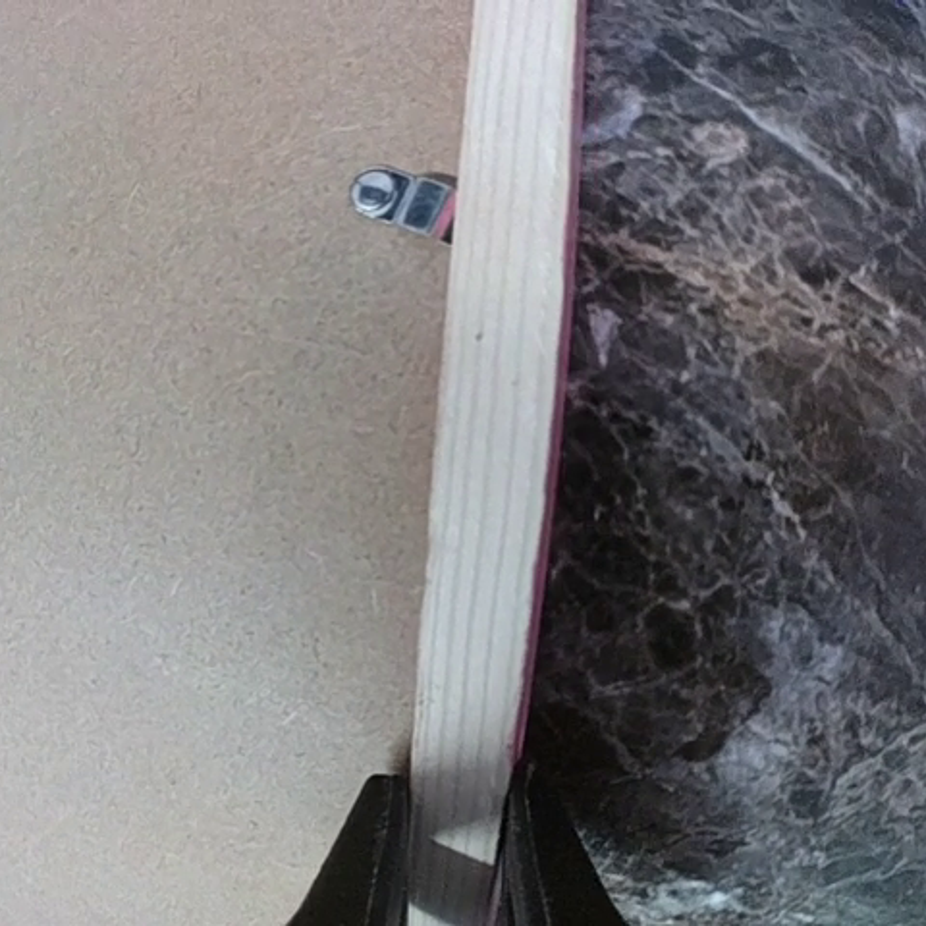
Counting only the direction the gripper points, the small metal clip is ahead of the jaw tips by 4.3 centimeters.
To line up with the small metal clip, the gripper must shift left.
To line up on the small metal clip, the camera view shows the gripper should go up.
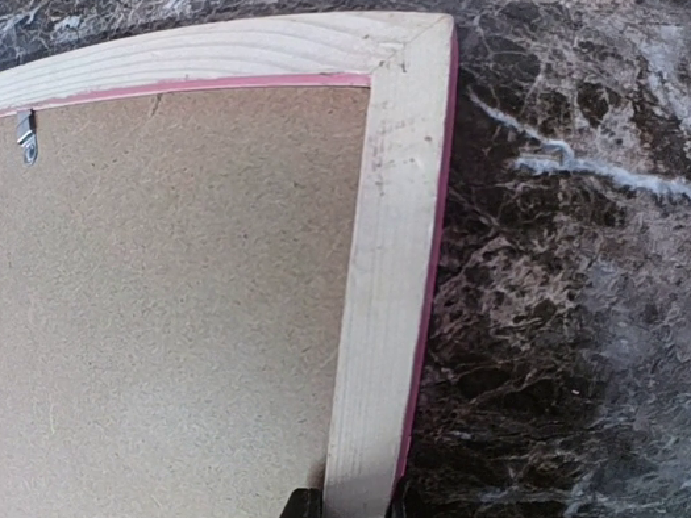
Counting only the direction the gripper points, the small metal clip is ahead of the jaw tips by 6.5 centimeters.
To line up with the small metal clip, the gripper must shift left.
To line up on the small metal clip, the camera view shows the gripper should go up.
